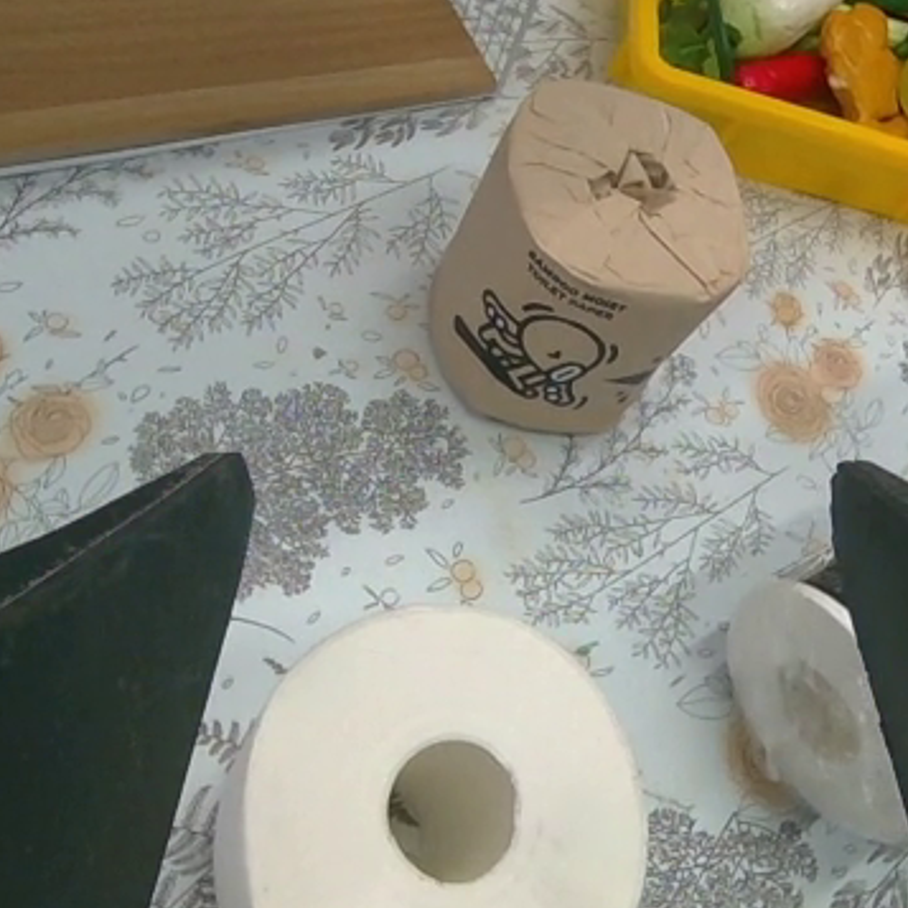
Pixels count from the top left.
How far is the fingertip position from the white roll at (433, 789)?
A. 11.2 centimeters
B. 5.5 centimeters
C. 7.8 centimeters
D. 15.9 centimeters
D. 15.9 centimeters
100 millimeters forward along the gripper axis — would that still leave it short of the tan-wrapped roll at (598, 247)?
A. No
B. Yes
B. Yes
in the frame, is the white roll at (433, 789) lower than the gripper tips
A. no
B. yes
B. yes
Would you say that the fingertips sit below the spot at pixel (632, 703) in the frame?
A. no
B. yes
A. no
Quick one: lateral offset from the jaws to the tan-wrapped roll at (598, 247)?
1.9 centimeters to the right
